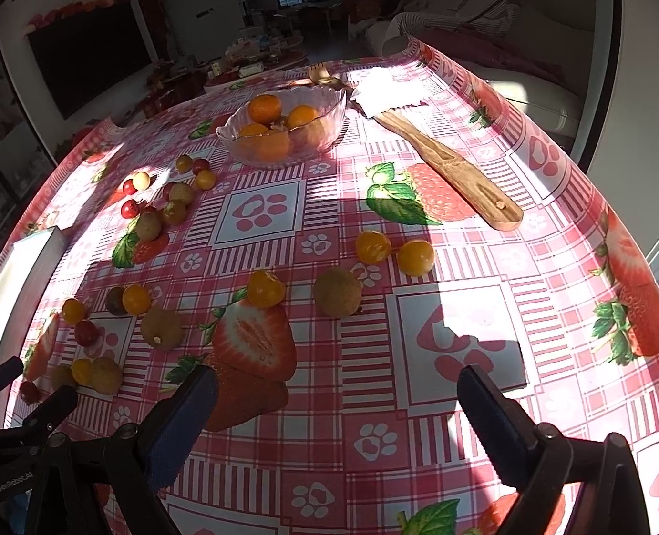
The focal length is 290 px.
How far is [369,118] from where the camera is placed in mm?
304

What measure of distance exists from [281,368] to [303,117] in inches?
9.42

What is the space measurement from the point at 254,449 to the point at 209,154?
0.32m

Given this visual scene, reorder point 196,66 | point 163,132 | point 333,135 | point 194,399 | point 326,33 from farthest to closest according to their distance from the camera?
point 326,33, point 196,66, point 163,132, point 333,135, point 194,399

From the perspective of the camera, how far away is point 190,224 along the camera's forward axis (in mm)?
234

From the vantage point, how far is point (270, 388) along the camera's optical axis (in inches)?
5.36

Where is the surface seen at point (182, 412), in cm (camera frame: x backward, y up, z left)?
(-7.6, -4.5, 4.7)

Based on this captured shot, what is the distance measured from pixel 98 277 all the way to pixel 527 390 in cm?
34.6

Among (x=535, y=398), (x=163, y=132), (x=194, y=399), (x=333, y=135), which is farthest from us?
(x=163, y=132)

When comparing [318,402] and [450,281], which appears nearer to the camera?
[318,402]

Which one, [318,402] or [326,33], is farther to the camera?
[326,33]

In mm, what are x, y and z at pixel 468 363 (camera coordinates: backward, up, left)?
(-127, -47, -68)

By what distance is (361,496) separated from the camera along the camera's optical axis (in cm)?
9.7

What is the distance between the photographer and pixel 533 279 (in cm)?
14.6

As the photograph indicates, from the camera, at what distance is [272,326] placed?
0.16 meters

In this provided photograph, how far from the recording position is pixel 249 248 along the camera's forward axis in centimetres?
20.0

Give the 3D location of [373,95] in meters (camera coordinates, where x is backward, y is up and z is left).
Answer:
(-0.285, 0.194, -0.048)

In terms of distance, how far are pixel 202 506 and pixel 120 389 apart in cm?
9.7

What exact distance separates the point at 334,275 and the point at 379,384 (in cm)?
5.9

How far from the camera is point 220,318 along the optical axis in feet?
0.55

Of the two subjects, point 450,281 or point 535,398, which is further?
point 450,281

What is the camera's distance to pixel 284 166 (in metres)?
0.26

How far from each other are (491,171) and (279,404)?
9.10 inches
